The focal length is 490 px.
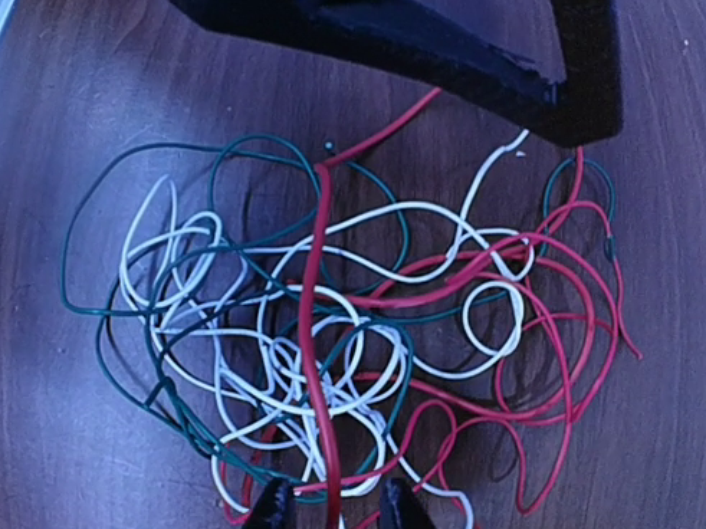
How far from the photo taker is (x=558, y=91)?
79mm

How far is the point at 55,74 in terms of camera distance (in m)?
0.209

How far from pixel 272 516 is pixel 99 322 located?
148mm

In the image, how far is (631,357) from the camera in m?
0.195

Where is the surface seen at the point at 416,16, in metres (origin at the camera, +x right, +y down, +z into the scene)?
(0.011, -0.041, 0.074)

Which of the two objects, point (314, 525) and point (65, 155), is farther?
point (65, 155)

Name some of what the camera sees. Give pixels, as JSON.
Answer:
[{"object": "red cable", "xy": [308, 316]}]

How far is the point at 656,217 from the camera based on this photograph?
0.206 metres

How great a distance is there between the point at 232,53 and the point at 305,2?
167 mm

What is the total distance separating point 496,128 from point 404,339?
10.4 centimetres

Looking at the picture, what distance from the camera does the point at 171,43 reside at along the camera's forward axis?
21.3 centimetres

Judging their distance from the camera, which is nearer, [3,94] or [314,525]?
[314,525]

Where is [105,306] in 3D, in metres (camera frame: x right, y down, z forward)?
(-0.106, 0.019, 0.190)

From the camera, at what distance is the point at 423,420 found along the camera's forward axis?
7.38 inches

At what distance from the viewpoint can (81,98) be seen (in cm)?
20.7

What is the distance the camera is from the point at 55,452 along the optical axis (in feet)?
0.584

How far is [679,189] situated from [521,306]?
12.1 cm
